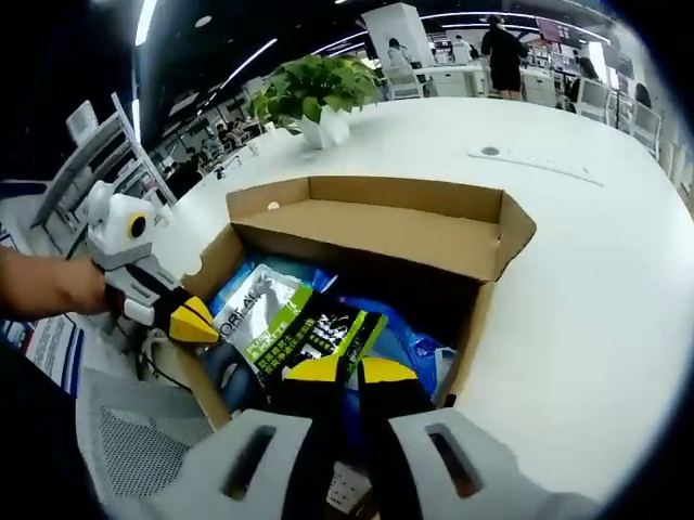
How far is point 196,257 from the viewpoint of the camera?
46.0cm

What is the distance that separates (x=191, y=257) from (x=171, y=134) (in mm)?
6805

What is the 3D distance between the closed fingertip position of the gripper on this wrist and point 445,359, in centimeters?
5.4

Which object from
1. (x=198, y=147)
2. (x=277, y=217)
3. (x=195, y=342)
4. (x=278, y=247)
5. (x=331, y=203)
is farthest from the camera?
(x=198, y=147)

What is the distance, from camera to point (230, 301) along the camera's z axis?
0.652 feet

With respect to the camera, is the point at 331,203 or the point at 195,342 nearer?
the point at 195,342

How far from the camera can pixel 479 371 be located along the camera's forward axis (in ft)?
0.473

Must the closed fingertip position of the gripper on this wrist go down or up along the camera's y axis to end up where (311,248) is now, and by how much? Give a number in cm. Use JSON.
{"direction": "up", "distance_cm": 6.2}

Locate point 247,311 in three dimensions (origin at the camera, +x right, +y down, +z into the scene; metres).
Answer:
(-0.089, 0.049, 0.185)

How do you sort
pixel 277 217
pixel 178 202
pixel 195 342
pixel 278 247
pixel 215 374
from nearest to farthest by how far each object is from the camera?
pixel 215 374, pixel 195 342, pixel 278 247, pixel 277 217, pixel 178 202

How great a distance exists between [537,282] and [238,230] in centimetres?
35.0

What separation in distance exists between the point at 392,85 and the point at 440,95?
28.69 inches

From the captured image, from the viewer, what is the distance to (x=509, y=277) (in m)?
0.186

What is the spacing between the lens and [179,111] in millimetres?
4092

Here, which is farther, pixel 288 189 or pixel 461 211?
pixel 288 189

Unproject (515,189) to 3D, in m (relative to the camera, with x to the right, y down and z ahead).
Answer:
(0.249, -0.100, 0.261)

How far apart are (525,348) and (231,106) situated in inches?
290.72

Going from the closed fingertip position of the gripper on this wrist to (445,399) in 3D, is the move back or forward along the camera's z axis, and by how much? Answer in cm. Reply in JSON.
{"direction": "back", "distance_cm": 4.7}

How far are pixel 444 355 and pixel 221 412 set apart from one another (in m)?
0.160

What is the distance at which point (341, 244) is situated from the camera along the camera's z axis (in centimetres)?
16.7

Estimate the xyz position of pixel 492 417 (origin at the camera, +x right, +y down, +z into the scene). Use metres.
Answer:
(0.109, 0.122, 0.113)

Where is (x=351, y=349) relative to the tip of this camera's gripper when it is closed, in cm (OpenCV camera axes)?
(-0.9, 0.2, 0.4)

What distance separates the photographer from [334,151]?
58.6 centimetres

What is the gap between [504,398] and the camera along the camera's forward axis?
0.391 ft

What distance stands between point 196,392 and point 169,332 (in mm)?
69

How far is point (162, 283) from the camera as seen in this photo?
0.176 m
